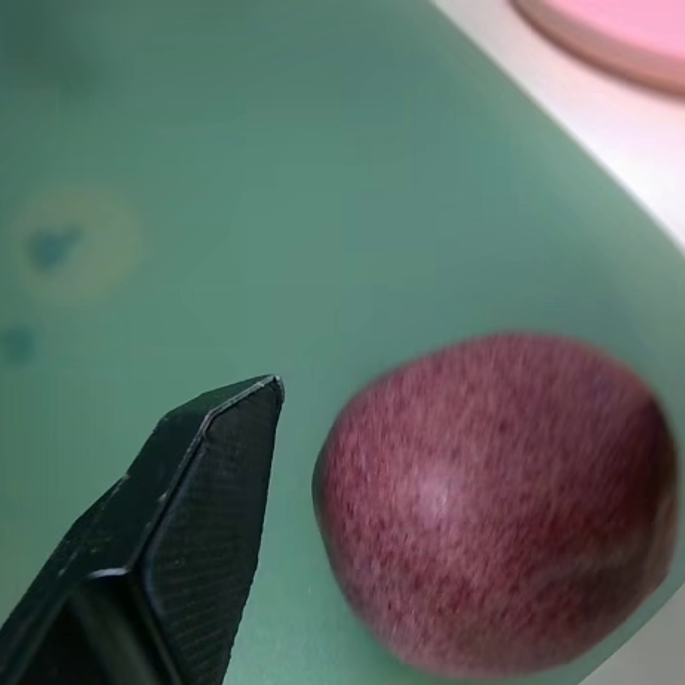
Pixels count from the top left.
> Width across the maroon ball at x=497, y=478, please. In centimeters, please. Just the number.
6.0
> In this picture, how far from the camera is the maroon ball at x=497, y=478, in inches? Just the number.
3.5
